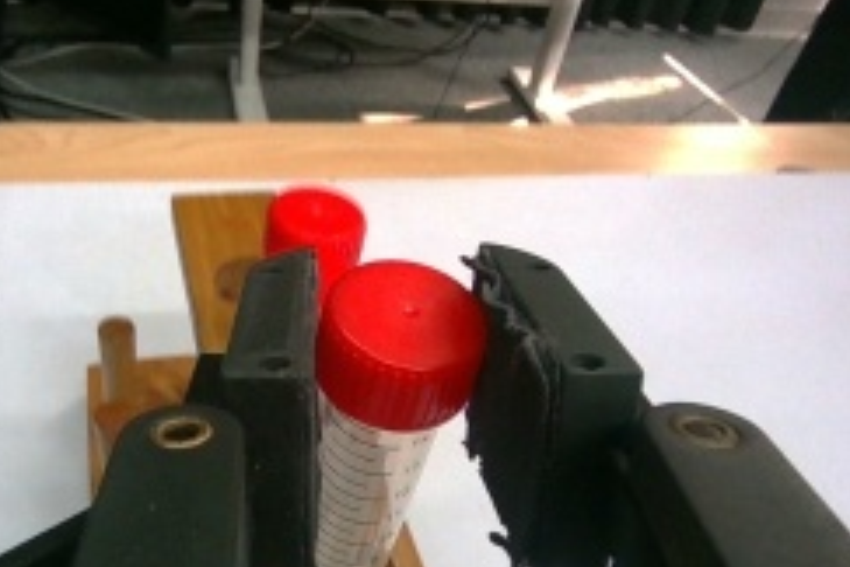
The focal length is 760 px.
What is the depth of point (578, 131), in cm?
53.8
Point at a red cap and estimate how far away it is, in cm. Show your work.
Position in the image: (400, 341)
Opposite edges: (320, 326), (476, 365)
Size in the image = sqrt((476 - 320)^2 + (365 - 326)^2) = 161 px
Actual size: about 1.8 cm
Depth = focal length * actual size / size in the image = 760 * 1.8 / 161 = 8.5 cm
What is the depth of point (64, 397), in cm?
27.9
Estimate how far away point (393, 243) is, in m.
0.38
